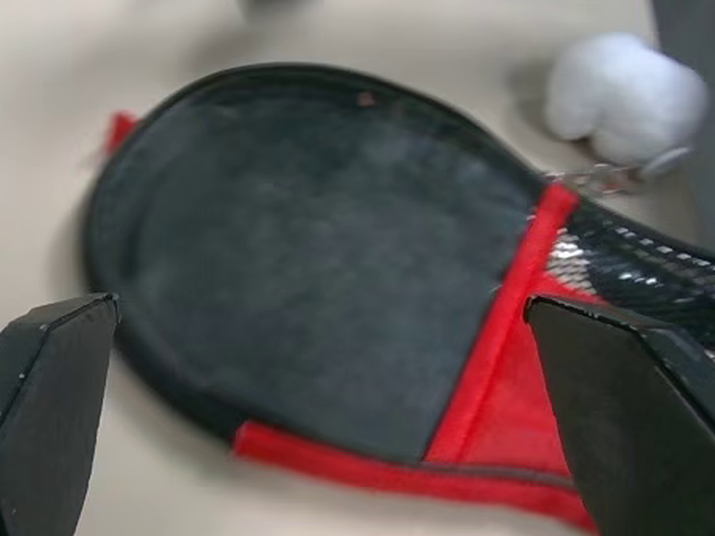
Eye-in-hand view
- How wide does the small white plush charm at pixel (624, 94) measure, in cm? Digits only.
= 7.0
